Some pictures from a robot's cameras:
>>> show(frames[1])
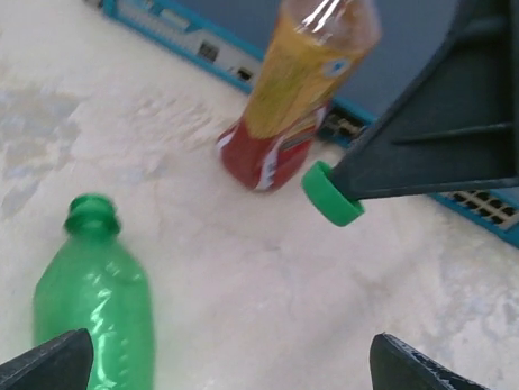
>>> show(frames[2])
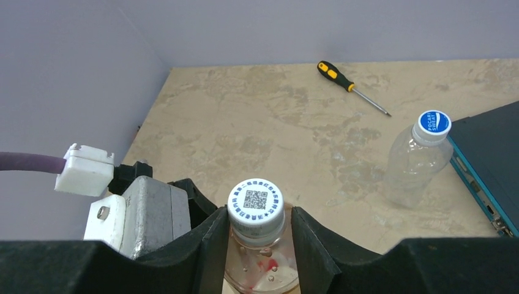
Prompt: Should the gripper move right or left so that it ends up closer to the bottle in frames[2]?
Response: right

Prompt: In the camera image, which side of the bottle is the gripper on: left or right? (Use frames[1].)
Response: right

